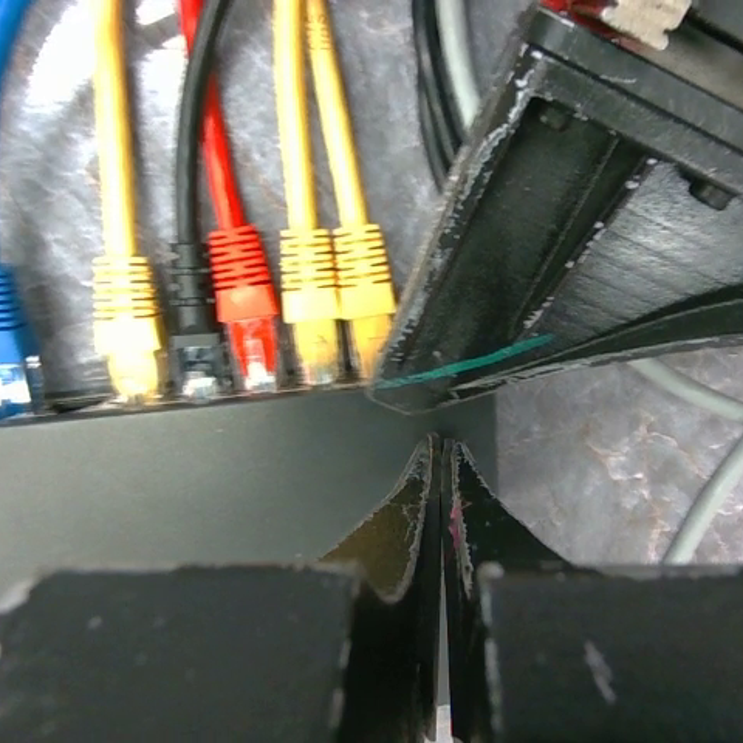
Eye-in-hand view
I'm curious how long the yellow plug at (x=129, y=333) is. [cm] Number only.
3.4

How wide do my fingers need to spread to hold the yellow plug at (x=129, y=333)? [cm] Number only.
1.5

